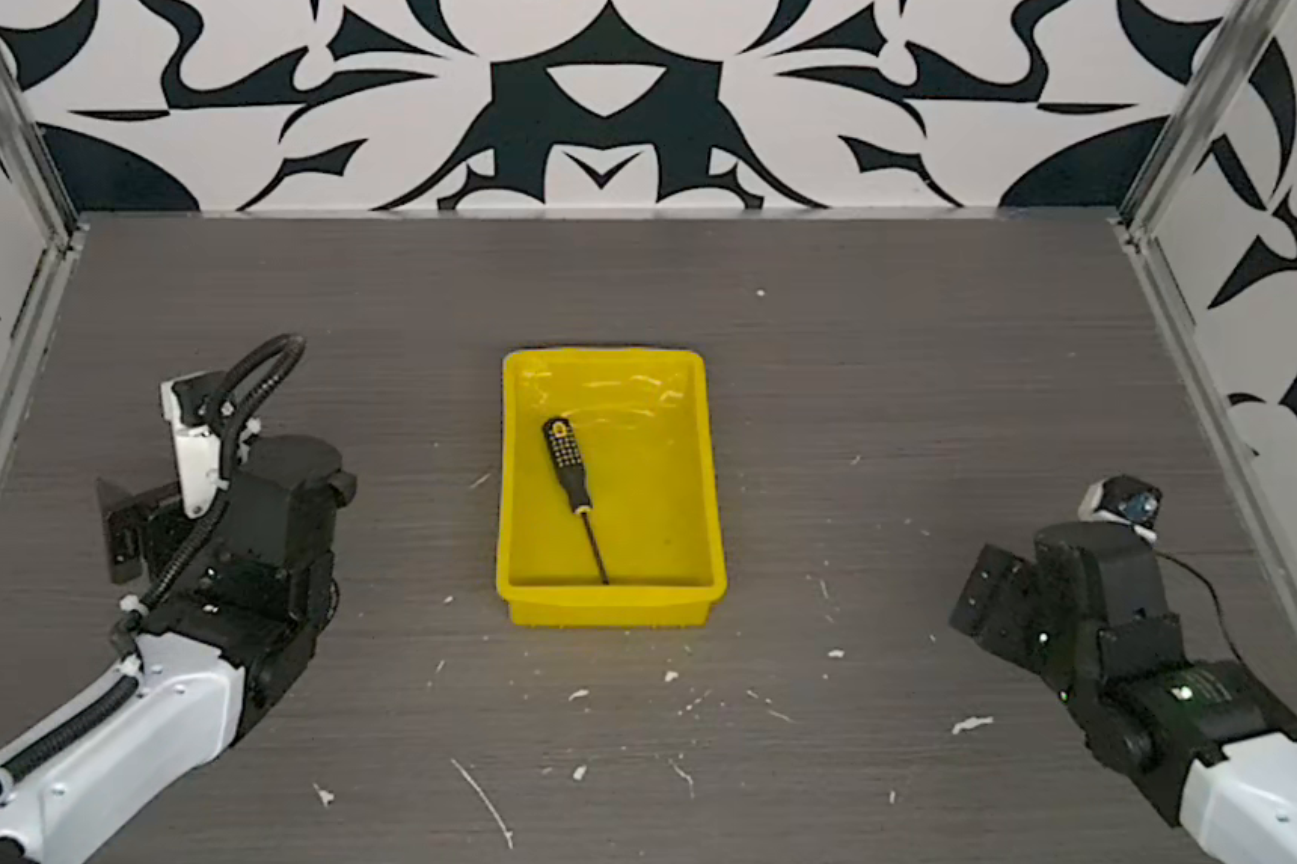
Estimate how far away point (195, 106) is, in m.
1.18
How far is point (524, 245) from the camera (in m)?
1.25
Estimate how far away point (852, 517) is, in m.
1.00
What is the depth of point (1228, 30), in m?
1.09
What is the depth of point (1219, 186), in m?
1.15
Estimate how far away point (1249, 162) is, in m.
1.11
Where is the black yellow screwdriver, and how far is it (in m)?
(563, 441), 1.018 m
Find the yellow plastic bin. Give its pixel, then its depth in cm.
(641, 419), 107.0 cm
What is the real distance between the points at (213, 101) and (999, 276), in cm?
85.4
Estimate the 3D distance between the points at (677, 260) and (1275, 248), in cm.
56.8
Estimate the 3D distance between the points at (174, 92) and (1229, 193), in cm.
106.7
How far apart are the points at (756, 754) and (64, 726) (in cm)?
53.6
